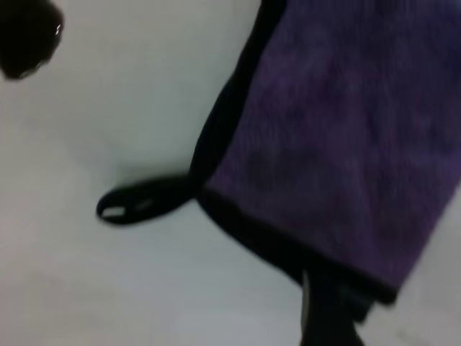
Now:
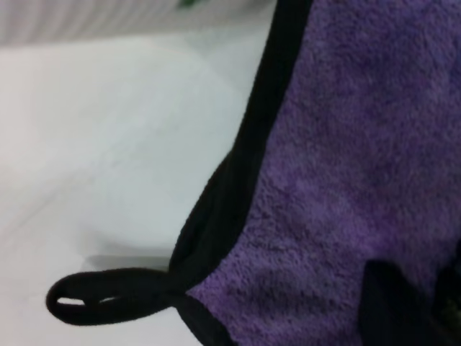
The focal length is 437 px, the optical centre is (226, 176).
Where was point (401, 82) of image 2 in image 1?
out of view
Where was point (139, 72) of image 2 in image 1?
out of view
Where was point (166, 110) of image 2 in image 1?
out of view
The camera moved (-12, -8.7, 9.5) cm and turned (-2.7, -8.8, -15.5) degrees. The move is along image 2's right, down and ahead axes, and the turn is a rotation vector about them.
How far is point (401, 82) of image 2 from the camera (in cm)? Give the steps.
Match in image 1: out of view, so can't triangulate
Estimated depth ≈ 11.3 cm
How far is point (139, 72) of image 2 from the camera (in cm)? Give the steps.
Match in image 1: out of view, so can't triangulate
Estimated depth ≈ 13.3 cm
